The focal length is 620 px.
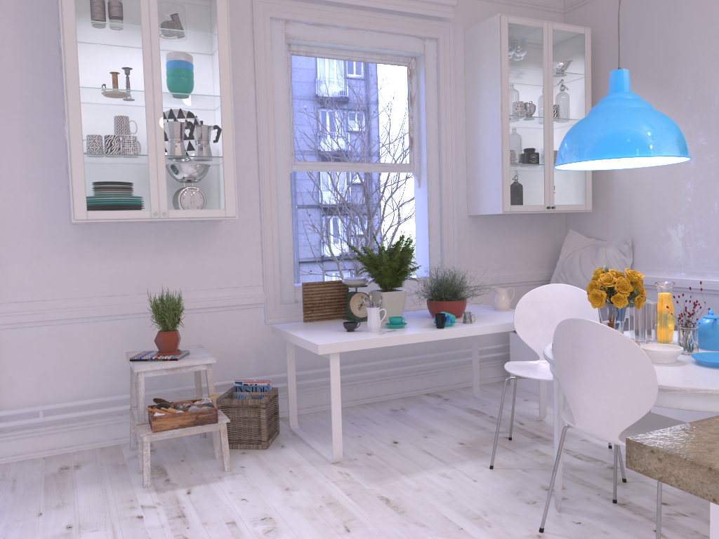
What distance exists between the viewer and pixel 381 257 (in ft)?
11.4

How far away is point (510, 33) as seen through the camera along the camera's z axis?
163 inches

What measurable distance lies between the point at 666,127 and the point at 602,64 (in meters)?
2.26

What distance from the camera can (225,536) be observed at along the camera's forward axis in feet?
7.82

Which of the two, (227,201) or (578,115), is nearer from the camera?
(227,201)

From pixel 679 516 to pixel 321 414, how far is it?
2112 millimetres

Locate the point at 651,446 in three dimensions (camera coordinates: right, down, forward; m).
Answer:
(0.41, 0.25, 0.87)

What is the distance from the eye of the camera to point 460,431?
3516 mm

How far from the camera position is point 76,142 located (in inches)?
119

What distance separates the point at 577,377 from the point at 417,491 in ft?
3.30

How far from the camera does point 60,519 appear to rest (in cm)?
257

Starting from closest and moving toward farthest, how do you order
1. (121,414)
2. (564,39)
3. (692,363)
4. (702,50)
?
1. (692,363)
2. (121,414)
3. (702,50)
4. (564,39)

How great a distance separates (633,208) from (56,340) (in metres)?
3.78

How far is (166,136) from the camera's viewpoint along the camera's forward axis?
10.5 feet

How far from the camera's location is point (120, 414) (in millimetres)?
3540

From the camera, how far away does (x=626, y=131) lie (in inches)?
98.8

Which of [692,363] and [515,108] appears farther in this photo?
[515,108]

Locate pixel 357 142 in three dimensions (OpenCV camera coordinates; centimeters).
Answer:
(-1, -87, 428)

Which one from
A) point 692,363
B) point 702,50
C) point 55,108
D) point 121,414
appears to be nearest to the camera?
point 692,363

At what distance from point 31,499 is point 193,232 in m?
1.61

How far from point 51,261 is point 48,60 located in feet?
3.51

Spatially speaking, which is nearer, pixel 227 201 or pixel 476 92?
pixel 227 201

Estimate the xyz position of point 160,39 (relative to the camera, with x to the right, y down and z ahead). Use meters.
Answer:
(-1.01, -1.17, 3.17)
